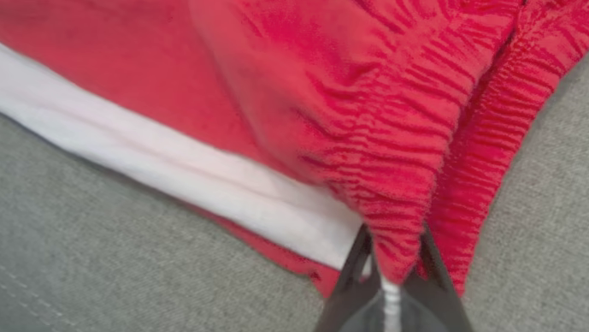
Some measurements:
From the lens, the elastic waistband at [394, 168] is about 8.7 cm away.
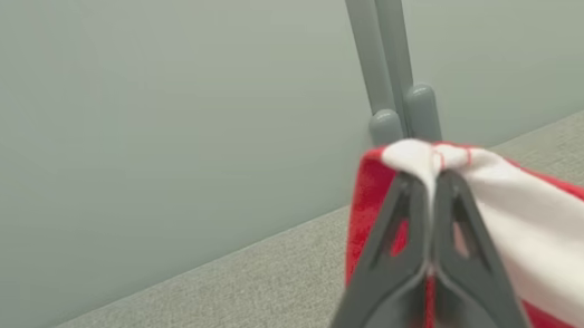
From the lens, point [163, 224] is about 61.5 cm away.
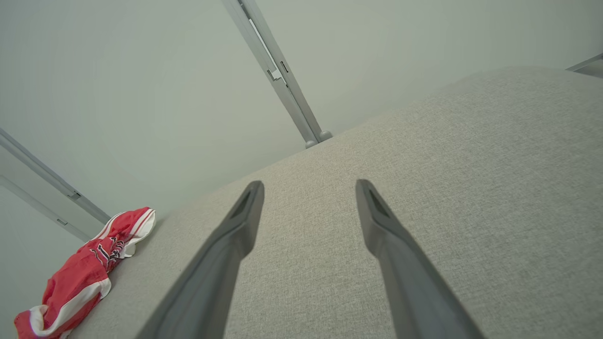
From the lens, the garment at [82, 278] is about 37.9 cm away.
